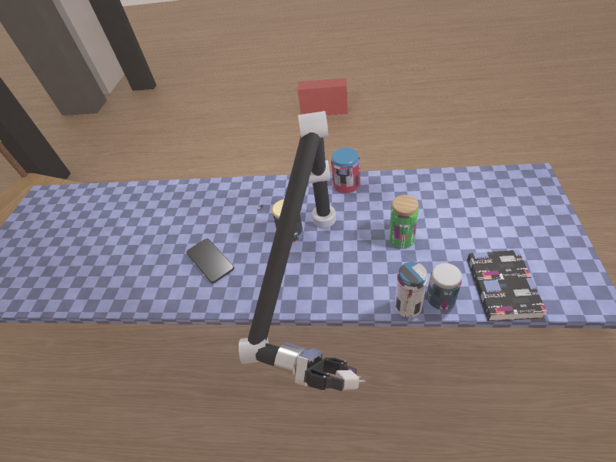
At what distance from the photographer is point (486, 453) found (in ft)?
4.20

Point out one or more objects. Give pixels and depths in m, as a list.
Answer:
- book (505, 286): 0.916 m
- jar (443, 286): 0.854 m
- charger (349, 379): 0.729 m

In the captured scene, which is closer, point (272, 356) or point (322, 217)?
point (272, 356)

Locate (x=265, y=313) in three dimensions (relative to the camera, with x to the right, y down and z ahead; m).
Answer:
(-0.091, 0.176, 0.829)

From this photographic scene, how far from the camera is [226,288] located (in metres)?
1.04

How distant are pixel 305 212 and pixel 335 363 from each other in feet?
1.70

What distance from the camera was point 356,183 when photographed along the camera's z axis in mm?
1209

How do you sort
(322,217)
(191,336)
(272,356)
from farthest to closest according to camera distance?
(191,336) > (322,217) > (272,356)

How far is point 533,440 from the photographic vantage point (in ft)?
4.22

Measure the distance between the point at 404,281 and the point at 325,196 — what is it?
13.94 inches

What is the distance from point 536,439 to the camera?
1.29m

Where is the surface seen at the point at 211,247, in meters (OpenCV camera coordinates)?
(-0.280, 0.048, 1.134)

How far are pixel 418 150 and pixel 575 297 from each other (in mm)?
1579

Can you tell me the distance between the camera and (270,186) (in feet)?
4.25

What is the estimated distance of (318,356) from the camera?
79.1 cm

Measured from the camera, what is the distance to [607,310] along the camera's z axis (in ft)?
2.87

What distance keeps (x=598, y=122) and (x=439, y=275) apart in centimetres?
217.3

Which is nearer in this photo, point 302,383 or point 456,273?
point 302,383
